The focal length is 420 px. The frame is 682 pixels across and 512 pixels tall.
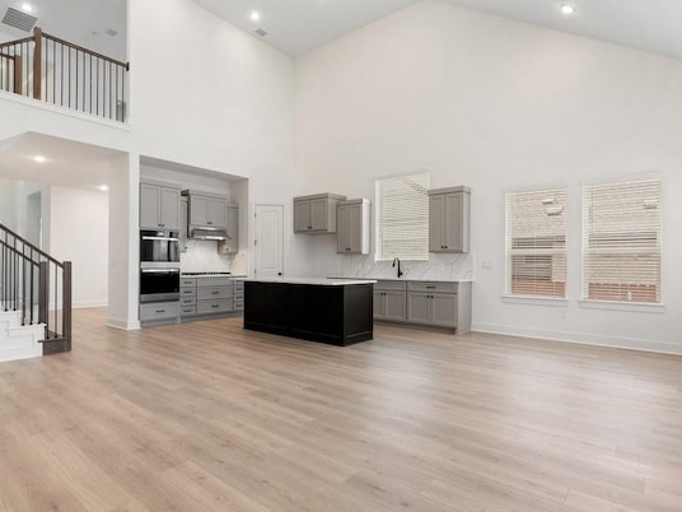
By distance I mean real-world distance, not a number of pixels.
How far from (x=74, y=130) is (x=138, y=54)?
5.89 ft

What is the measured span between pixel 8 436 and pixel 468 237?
6.43 metres

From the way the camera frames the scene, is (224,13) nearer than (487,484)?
No

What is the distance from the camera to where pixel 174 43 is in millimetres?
7418

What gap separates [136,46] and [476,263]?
677 centimetres

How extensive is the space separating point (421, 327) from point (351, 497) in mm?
5313

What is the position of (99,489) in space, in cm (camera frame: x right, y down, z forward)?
(-118, 114, 196)

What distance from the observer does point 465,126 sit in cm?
724

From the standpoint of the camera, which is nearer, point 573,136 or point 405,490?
point 405,490

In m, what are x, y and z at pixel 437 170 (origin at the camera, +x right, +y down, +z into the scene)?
(1.70, -1.53, 7.55)

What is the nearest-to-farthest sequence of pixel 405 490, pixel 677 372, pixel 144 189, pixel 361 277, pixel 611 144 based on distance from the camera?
pixel 405 490 → pixel 677 372 → pixel 611 144 → pixel 144 189 → pixel 361 277

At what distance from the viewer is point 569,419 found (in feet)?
10.1

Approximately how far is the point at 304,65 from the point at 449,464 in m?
9.39

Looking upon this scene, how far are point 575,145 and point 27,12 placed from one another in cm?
1033

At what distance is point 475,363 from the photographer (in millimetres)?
4751

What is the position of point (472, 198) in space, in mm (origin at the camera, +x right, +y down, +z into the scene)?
(2197, -970, 7136)

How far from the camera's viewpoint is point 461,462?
2.36 meters

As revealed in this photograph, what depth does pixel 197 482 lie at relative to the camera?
2.06 m

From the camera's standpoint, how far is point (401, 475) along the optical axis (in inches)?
86.8

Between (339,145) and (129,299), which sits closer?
(129,299)

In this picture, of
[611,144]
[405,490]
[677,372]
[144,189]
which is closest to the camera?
[405,490]

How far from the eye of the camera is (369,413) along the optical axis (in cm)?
311

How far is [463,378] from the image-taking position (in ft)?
13.5
